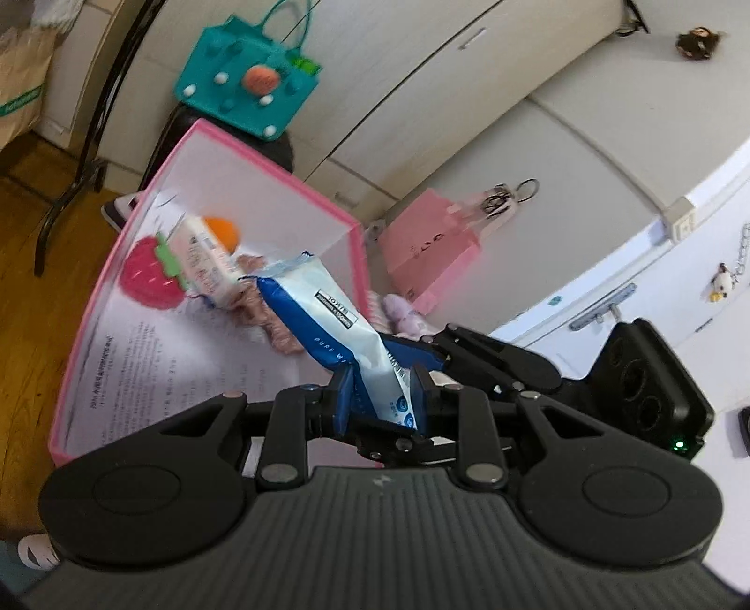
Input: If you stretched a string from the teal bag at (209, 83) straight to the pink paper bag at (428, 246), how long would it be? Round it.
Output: around 73 centimetres
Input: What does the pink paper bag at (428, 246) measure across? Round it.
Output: around 28 centimetres
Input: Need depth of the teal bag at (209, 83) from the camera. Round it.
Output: around 61 centimetres
